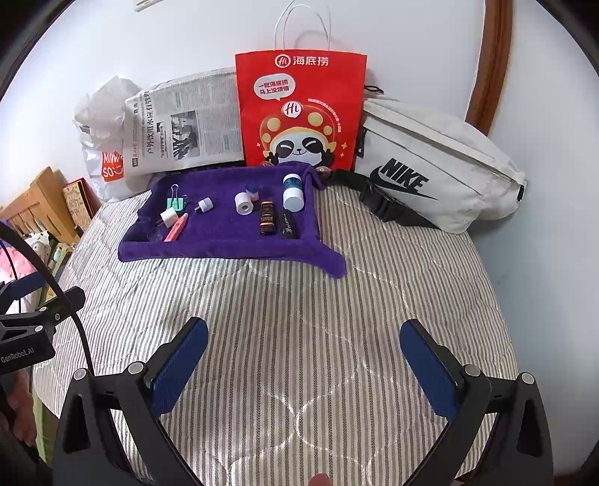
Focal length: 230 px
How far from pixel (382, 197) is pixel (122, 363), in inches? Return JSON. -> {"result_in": 19.6}
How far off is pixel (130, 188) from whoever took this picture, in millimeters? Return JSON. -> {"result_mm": 425}
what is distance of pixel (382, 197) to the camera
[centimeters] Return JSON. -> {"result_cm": 38.4}
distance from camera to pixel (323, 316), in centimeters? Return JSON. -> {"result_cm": 28.7}
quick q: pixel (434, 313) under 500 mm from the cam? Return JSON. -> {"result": true}
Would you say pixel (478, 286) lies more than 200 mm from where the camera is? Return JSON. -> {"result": true}
